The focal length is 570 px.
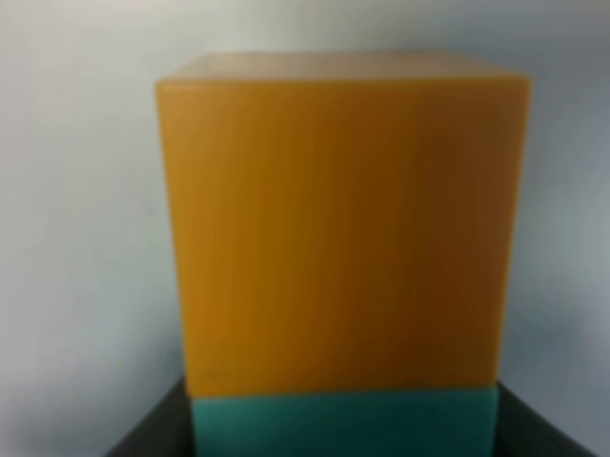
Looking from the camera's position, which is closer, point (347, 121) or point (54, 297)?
point (347, 121)

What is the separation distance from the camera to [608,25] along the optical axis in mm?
100

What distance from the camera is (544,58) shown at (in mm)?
102

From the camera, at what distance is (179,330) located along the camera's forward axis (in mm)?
117

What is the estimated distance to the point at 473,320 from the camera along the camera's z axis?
0.263 ft

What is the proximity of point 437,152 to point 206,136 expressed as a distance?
29mm

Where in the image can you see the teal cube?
(343, 423)

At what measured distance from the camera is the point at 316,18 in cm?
9.7

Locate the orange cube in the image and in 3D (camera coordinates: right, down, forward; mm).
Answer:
(343, 229), at (5, 0, 75)

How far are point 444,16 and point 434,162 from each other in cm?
3.9

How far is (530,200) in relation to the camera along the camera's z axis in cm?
11.1

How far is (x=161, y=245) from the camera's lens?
0.110 meters

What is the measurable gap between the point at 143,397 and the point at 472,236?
0.263 ft

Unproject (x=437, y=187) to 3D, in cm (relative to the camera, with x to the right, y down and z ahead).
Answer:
(1.7, -0.6, 7.3)

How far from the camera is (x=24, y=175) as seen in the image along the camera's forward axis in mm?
103

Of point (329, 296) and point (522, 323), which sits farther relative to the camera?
point (522, 323)

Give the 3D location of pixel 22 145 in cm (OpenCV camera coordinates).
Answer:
(-4.9, -1.5, 10.1)
